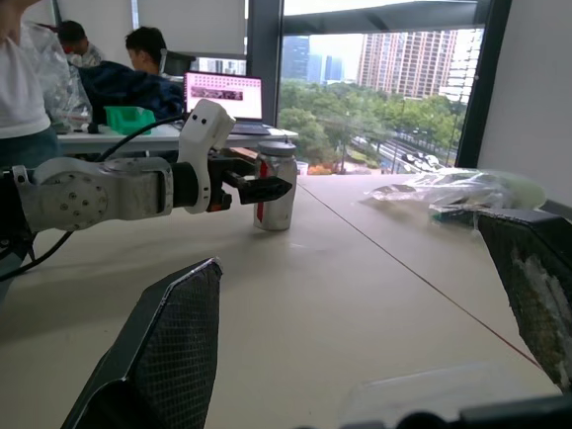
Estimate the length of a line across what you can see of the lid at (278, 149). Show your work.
True size ≈ 4.5 cm
Opposite edges: (258, 149), (294, 149)
Size in pixels = 294 - 258 = 36 px
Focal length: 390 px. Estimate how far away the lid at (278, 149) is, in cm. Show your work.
Depth = focal length * true size / size in pixels = 390 * 4.5 / 36 = 48.8 cm
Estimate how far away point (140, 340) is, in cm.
6.6
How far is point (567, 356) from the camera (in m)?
0.067
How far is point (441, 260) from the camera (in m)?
0.494
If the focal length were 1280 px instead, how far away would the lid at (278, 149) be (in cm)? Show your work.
Depth = focal length * true size / size in pixels = 1280 * 4.5 / 36 = 160.0 cm
